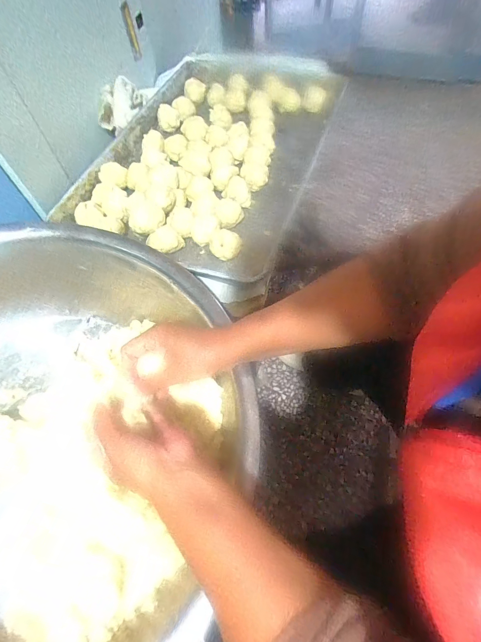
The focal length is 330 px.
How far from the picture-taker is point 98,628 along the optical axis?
0.343m

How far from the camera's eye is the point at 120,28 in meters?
0.673

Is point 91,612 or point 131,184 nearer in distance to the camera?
point 91,612

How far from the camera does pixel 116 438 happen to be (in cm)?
31.6

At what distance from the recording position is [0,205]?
1.599ft

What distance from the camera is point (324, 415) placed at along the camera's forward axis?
2.500 ft

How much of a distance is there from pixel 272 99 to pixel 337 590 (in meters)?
0.855

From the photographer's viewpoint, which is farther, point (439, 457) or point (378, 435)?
point (378, 435)

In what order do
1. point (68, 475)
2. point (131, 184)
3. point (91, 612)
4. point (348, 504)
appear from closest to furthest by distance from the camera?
point (91, 612)
point (68, 475)
point (131, 184)
point (348, 504)

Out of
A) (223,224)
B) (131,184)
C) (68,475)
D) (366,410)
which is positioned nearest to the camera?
(68,475)

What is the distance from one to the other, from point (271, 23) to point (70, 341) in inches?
69.12

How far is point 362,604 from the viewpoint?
22.9 centimetres

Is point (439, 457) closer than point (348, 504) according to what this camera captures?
Yes

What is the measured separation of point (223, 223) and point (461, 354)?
43.1 cm

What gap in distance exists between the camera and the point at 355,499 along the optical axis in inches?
26.67

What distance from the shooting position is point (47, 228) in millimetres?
456

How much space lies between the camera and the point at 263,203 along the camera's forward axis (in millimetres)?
599

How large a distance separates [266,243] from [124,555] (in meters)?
0.473

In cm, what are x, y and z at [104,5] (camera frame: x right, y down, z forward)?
(-26.7, -61.9, 64.1)

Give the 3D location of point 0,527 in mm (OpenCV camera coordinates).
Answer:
(-305, 262, 414)

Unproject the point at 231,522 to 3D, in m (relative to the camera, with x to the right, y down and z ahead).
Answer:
(-0.008, 0.161, 0.262)

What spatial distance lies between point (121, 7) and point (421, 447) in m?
0.900

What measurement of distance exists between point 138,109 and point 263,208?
14.01 inches
